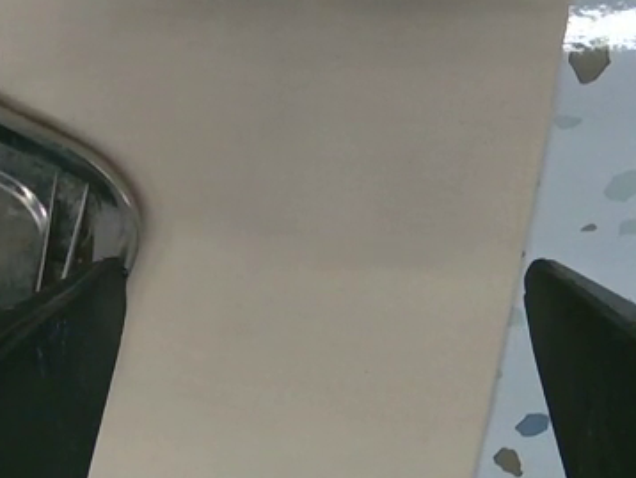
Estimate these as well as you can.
From where the picture was taken, the spot at <103, 393> is about 139 mm away.
The image puts the spot at <230, 333> at a depth of 297 mm.
The spot at <409, 173> sits 242 mm from the camera.
The depth of the spot at <302, 233> is 264 mm.
